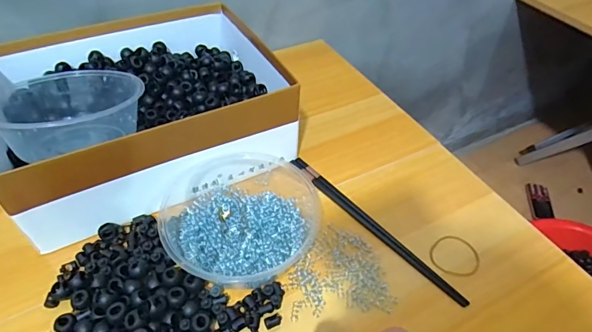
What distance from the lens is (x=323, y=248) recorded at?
40.9 centimetres

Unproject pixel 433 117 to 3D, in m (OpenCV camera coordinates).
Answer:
(0.366, -0.128, 1.080)

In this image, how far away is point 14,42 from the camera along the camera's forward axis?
1.552 ft

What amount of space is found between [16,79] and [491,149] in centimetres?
127.1

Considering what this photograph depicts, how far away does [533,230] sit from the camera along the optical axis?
1.429ft

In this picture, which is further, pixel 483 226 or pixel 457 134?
pixel 457 134

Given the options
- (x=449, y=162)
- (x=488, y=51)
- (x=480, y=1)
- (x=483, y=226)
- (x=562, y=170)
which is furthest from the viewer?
(x=562, y=170)

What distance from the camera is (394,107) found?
1.919 feet

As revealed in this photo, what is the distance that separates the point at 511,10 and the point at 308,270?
0.857 metres

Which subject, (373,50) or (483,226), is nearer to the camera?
(483,226)

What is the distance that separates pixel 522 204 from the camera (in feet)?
3.758

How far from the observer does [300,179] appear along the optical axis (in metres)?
0.467

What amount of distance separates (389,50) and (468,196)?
42.6 cm

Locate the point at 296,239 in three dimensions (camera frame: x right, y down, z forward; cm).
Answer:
(0.0, 6.9, 38.3)

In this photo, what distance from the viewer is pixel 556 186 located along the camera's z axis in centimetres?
118.8

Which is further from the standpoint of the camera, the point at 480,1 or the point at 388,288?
the point at 480,1

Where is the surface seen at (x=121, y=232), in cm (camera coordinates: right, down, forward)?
(-17.6, 6.7, 40.9)

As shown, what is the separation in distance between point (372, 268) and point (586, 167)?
1.141m

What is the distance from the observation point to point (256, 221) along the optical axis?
0.400 meters

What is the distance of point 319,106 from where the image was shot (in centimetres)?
57.8

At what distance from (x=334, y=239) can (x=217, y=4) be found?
0.351 metres

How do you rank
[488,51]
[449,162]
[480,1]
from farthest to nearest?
1. [488,51]
2. [480,1]
3. [449,162]

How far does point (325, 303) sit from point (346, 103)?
313 millimetres
